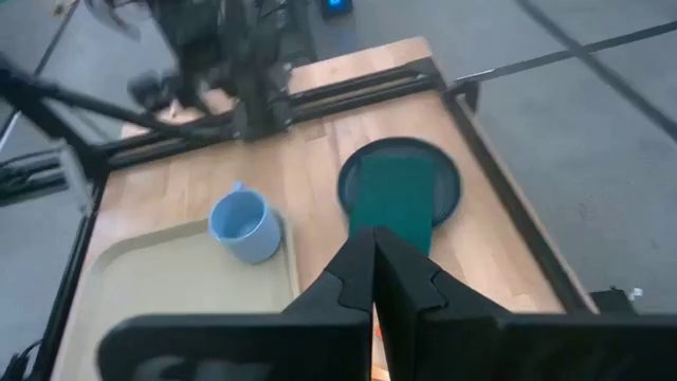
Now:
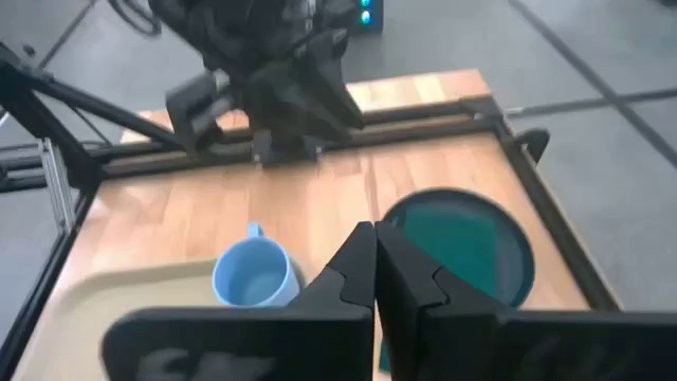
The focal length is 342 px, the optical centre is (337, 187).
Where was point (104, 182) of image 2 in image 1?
[112, 172]
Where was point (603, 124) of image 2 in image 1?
[569, 74]
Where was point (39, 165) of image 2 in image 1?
[56, 165]
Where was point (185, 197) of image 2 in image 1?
[182, 172]
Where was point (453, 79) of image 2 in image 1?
[401, 48]
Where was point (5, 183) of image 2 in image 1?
[27, 184]
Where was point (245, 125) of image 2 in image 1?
[229, 109]
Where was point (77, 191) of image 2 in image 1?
[92, 181]
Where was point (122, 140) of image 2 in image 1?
[121, 136]
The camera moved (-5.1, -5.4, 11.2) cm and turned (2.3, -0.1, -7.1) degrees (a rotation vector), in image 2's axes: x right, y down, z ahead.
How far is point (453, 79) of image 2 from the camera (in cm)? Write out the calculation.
Same point in image 1: (401, 48)
Lens distortion: small
Corrected for the turn = (401, 48) rotated by (-2.3, 0.1, 7.1) degrees = (416, 72)
Parallax in x = 416 - 453 = -37 px
Pixels from centre = 416 - 337 = 79 px
Depth = (focal length * move right - pixels from centre * move ahead) / parallax = (342 * (-5.1) - 79 * 11.2) / (-37) = (-1744.2 - 884.8) / (-37) = -2629 / (-37) = 71.1 cm
